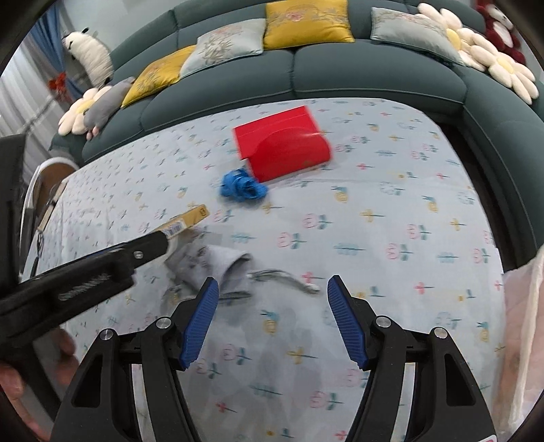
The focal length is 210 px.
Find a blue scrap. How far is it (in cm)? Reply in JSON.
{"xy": [241, 185], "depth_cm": 20.6}
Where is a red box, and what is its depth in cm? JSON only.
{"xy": [289, 146], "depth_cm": 20.3}
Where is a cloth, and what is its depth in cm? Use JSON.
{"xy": [217, 265], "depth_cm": 16.3}
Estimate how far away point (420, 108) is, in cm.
54.4
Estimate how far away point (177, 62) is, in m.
0.76
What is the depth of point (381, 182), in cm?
19.2
